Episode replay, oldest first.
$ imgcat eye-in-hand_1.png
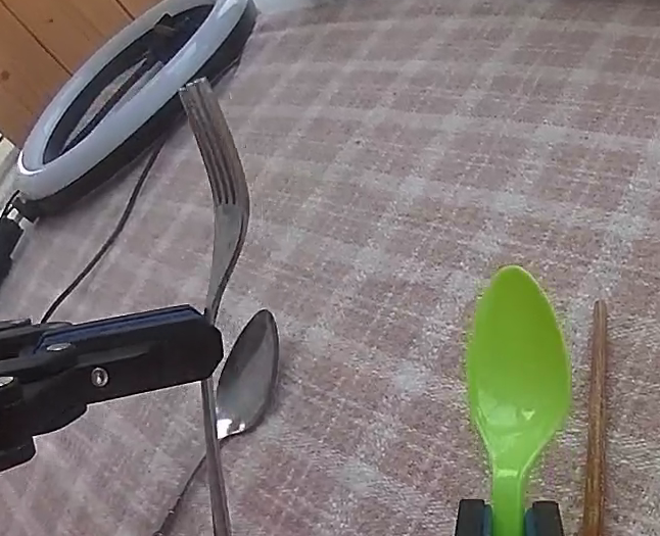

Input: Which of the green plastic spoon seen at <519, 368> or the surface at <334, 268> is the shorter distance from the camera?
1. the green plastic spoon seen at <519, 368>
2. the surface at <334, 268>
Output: 1. the green plastic spoon seen at <519, 368>
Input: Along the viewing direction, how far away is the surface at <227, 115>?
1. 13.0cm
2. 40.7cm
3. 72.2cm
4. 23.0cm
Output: 2. 40.7cm
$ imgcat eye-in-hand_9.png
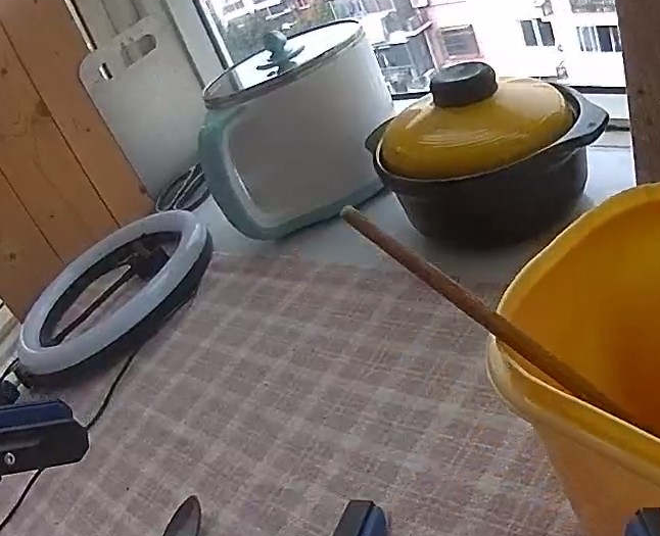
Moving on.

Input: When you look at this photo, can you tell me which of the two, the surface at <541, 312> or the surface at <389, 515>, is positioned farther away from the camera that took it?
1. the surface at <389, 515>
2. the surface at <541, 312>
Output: 1. the surface at <389, 515>
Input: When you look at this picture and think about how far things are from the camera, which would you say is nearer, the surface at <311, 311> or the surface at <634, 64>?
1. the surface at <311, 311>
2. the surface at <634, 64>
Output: 2. the surface at <634, 64>
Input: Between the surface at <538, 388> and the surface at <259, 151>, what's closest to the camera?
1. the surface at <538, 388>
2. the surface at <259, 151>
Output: 1. the surface at <538, 388>
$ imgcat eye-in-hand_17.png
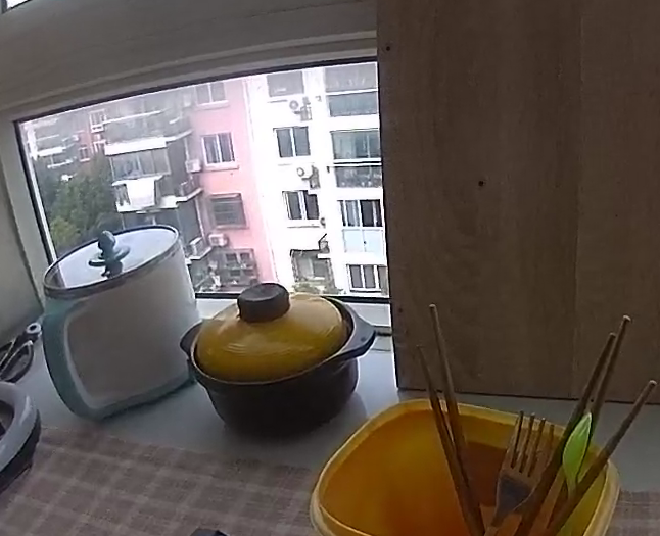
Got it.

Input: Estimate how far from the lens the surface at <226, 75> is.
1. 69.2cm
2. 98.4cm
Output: 1. 69.2cm
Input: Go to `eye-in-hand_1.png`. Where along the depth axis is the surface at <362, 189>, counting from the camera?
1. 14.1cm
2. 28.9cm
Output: 2. 28.9cm
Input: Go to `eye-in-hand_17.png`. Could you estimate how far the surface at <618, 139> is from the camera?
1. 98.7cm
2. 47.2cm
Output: 2. 47.2cm
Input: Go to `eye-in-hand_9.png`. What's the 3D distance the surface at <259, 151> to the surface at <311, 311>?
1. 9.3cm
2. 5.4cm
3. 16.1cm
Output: 3. 16.1cm
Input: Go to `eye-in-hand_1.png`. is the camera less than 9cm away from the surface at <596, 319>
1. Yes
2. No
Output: 2. No
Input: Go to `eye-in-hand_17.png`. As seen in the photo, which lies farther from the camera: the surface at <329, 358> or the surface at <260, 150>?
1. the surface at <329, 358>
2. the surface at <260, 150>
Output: 2. the surface at <260, 150>
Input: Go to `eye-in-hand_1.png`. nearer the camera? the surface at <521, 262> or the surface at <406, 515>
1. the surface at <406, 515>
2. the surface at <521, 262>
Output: 1. the surface at <406, 515>
